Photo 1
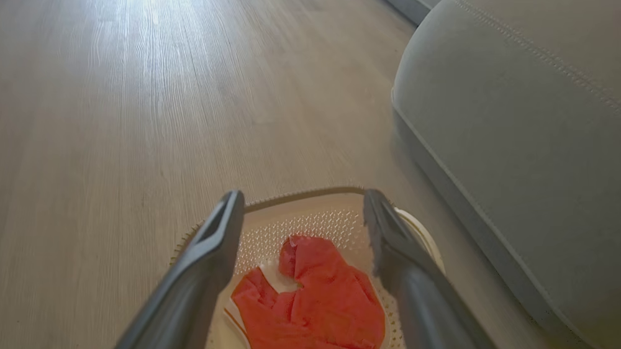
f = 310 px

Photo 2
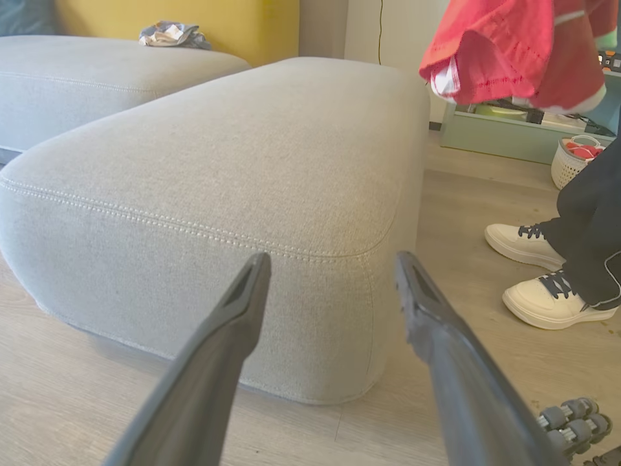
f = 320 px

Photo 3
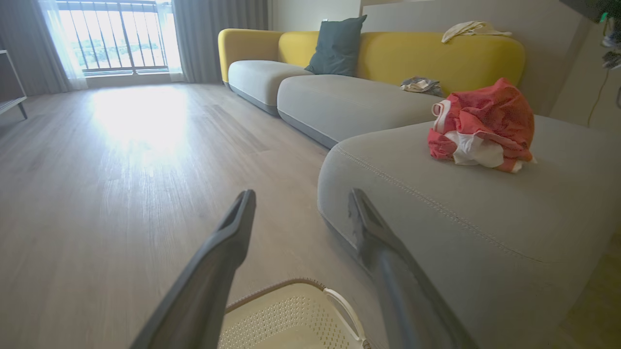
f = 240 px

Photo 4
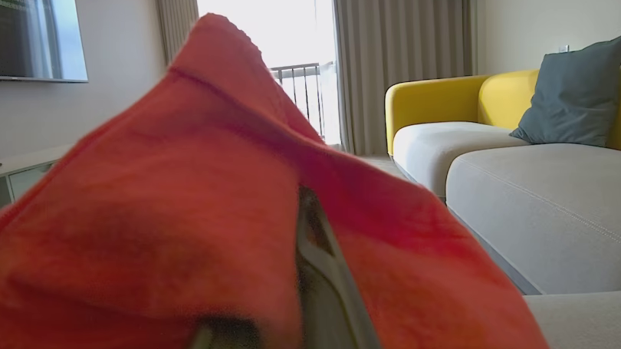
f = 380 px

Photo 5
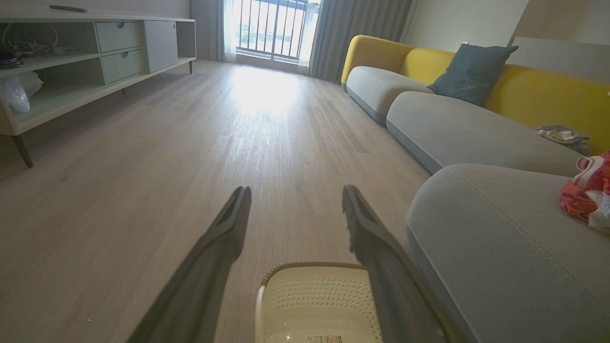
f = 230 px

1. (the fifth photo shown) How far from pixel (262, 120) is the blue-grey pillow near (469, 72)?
1.480 m
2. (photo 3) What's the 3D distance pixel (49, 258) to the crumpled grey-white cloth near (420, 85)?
Around 1.605 m, point to point.
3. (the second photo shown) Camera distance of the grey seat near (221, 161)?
Its depth is about 0.396 m.
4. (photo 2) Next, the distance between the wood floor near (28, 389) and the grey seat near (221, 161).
approx 0.511 m
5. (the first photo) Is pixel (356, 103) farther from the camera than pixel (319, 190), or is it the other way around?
Pixel (356, 103) is further away.
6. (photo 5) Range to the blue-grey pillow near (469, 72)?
That's 1.596 m.
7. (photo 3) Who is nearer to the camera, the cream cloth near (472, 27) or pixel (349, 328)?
Pixel (349, 328), by the look of it.
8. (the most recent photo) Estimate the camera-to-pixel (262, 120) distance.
1.589 m or so.
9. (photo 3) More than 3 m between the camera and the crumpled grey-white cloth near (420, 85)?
Nope
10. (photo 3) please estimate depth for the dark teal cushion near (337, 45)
I'd estimate 1.753 m.
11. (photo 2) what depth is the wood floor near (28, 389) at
I'd say 0.541 m.
